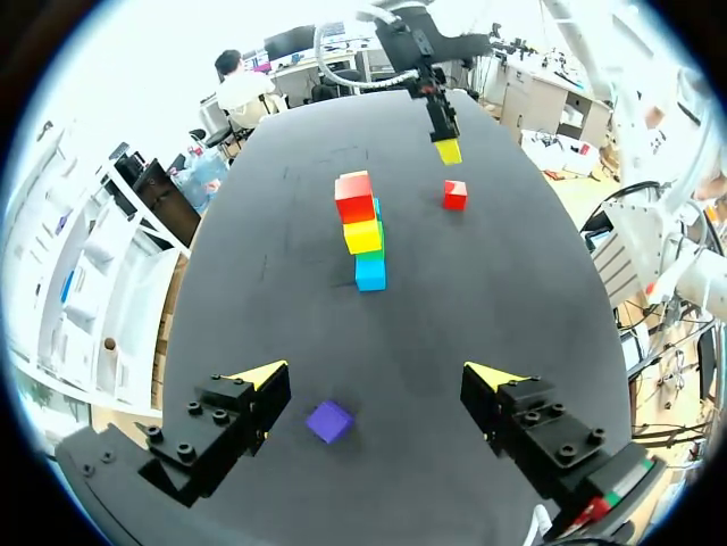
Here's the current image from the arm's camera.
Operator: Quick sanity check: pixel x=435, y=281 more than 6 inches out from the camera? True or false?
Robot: True
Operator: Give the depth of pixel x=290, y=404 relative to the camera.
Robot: That's 22.2 centimeters.
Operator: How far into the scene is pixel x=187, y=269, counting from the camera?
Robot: Looks like 33.4 centimeters.
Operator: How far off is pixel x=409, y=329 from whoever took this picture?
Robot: Approximately 25.1 centimeters.
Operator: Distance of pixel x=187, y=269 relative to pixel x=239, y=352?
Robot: Somewhere around 21.2 centimeters.
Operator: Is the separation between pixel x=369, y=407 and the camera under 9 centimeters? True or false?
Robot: False
